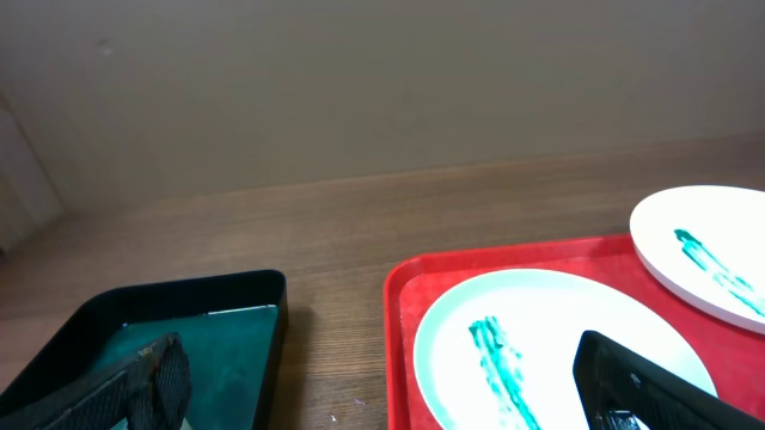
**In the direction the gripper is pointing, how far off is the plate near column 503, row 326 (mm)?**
172

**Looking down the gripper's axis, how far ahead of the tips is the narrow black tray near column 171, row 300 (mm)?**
211

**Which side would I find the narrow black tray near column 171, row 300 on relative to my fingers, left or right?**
left

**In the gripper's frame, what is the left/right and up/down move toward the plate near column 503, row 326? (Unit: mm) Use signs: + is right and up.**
(98, -147)

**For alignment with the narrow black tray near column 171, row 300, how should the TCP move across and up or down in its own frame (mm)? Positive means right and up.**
(-194, -152)

